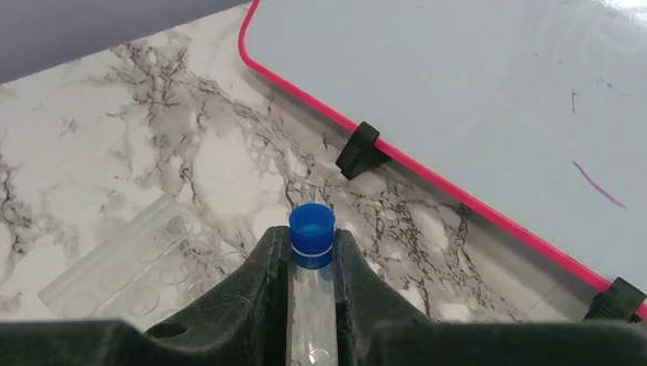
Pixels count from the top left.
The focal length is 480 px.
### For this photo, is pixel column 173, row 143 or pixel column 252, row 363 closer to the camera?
Pixel column 252, row 363.

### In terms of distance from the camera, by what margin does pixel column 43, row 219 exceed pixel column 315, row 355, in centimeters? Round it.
6 centimetres.

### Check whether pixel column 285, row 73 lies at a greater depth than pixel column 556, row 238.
Yes.

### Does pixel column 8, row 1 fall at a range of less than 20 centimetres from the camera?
No.

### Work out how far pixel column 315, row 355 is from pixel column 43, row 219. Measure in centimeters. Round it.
18 centimetres.

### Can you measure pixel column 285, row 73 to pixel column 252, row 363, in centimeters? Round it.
28 centimetres.

